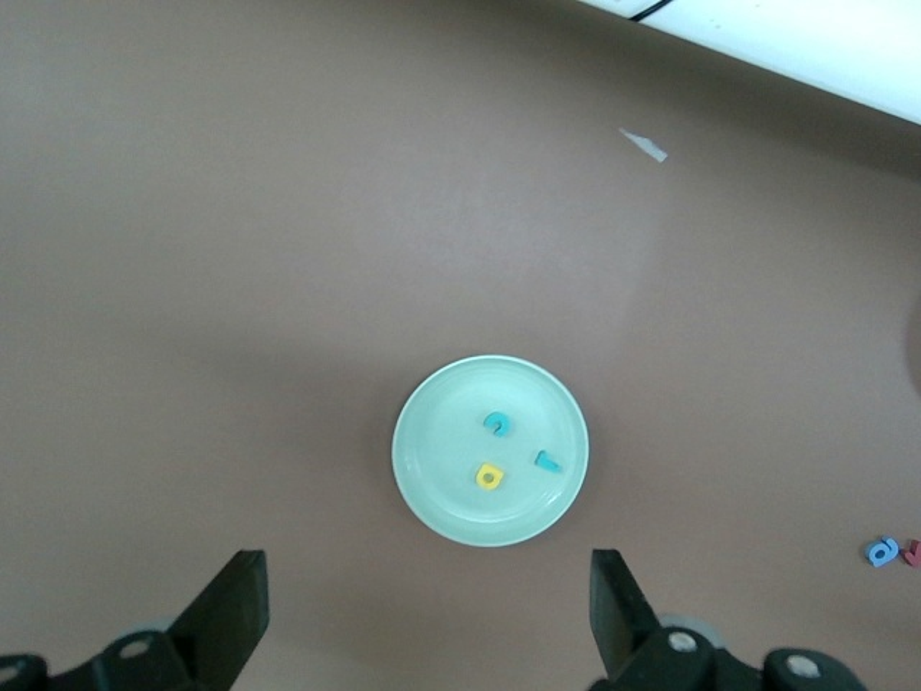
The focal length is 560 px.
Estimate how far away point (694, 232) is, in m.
0.571
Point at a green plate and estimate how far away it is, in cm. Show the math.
Location: (446, 438)
Endpoints: (393, 451), (587, 451)
Apparent size = 587 - 393 = 194 px
True size ≈ 19.7 cm
Distance from the camera = focal length · true size / apparent size = 560 · 19.7 / 194 = 56.9 cm
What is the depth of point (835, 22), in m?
0.487
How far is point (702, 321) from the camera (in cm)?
58.0
